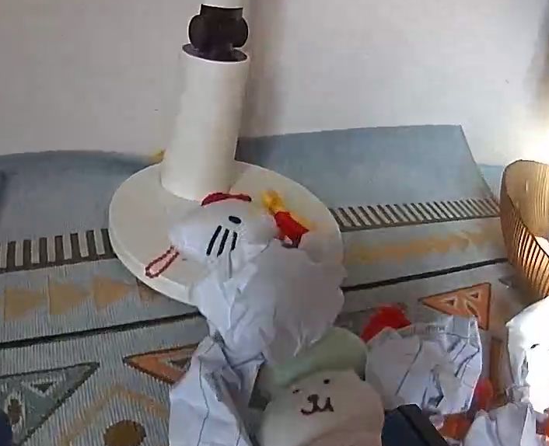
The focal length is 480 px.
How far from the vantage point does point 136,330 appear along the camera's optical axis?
243 millimetres

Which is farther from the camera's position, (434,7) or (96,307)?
(434,7)

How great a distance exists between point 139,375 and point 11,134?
0.723 feet

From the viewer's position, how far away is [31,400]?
19.1cm

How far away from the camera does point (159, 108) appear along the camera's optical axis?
1.197ft

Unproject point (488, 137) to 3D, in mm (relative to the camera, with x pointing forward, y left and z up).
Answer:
(567, -278, 113)

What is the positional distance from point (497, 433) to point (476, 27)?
0.422m

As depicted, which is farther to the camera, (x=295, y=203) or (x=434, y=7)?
(x=434, y=7)

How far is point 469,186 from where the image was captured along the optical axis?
49.5 centimetres

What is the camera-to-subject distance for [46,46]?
29.6 cm

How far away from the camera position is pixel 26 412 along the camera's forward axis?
185 mm

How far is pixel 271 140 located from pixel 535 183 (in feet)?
0.855

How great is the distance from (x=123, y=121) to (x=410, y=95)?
28.7 cm

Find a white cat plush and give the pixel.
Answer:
(223, 240)

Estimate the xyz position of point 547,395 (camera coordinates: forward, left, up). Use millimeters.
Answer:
(228, -160, -90)

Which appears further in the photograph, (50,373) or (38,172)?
(38,172)

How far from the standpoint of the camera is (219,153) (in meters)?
0.316

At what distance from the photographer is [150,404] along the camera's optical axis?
209 mm
